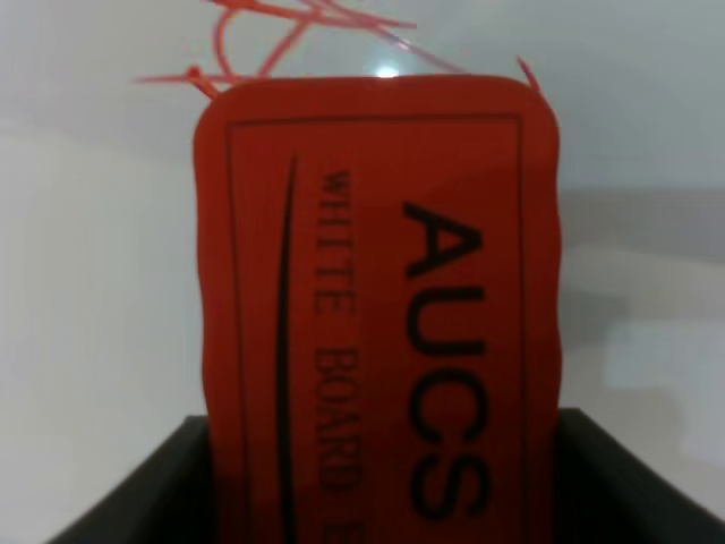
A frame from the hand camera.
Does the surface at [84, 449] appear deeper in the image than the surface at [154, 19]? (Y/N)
Y.
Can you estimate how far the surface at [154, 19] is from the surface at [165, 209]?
0.046 metres.
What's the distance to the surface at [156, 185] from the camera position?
0.178 metres.
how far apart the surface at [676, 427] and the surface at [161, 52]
0.165 metres.
